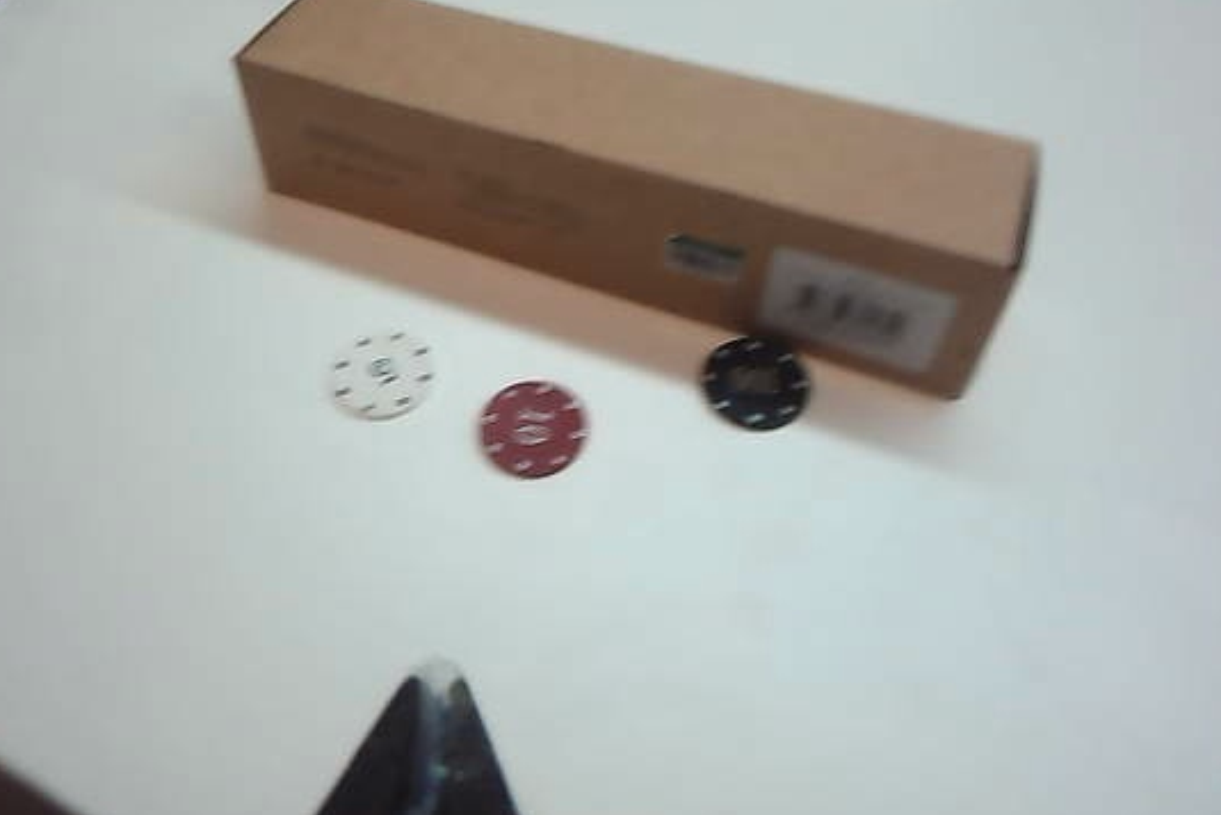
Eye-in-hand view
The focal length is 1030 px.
1. Tell me the width of the dark red chip at (530, 428) in the real world. Give it in centimetres. A rough figure will do. Tell me briefly.
Around 4cm across.
2. Length of the rectangular box at (850, 229) in centimetres? A rough figure will do. Tell me briefly.
Roughly 29cm.
3. What is the depth value of the rectangular box at (850, 229) in centimetres? A rough figure will do. Tell me briefly.
Roughly 33cm from the viewpoint.
4. Hey, how wide's the black chip at (754, 377) in centimetres? A rough figure will do. Tell me briefly.
Approximately 4cm.
